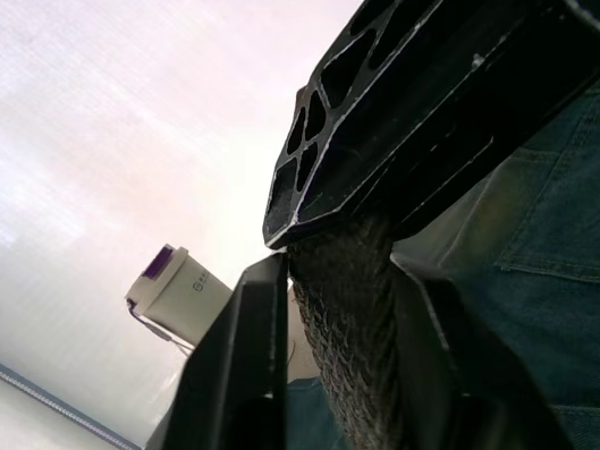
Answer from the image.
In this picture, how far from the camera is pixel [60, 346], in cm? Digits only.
70.0

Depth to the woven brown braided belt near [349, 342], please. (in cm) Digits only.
8.5

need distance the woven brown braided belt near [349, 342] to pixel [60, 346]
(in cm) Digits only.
74.9

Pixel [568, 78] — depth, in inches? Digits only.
2.4

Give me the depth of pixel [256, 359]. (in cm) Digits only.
6.4

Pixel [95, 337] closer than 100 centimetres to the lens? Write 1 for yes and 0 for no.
1

